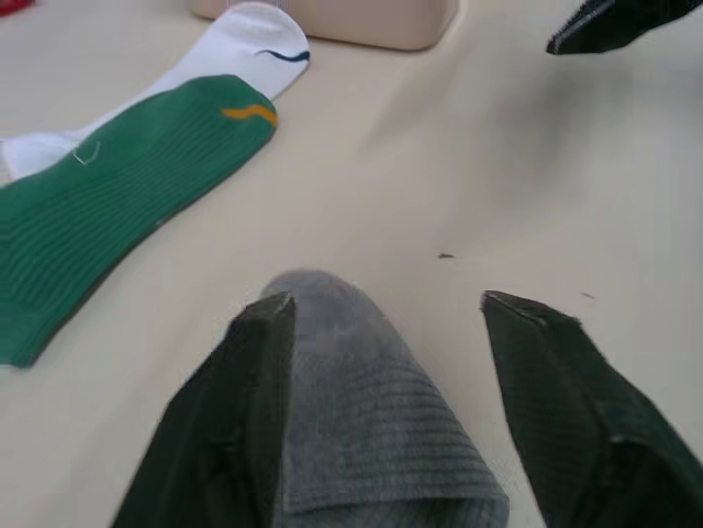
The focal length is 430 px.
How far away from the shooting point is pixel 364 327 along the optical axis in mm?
147

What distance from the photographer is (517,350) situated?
0.272 feet

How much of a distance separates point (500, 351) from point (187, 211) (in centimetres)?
18.0

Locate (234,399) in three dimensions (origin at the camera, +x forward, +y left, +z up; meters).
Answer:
(0.062, 0.017, -0.020)

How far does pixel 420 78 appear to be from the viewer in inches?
11.56

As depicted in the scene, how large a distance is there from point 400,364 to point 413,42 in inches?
9.75

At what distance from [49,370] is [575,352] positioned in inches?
7.35

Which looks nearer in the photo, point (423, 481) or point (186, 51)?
point (423, 481)

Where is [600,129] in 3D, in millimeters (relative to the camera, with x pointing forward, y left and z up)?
(249, -144, 77)

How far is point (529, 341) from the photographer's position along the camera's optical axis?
0.077 m

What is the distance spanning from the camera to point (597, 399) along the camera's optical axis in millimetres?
60

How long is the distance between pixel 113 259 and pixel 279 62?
0.609ft

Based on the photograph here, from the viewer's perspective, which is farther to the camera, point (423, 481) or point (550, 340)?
point (423, 481)

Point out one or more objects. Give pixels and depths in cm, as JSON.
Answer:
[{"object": "grey sock", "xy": [368, 422], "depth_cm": 12.4}]

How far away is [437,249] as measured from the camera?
0.199 meters

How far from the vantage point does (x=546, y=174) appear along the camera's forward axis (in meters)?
0.227

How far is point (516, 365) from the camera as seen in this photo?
8.4 centimetres
